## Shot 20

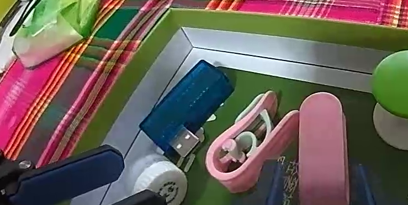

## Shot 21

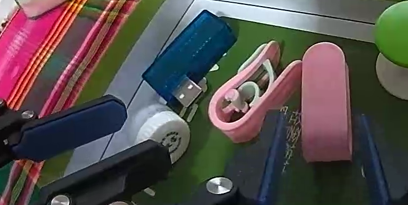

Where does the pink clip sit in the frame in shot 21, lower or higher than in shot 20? higher
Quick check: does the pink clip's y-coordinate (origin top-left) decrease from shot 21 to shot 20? no
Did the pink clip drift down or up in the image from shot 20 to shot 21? up
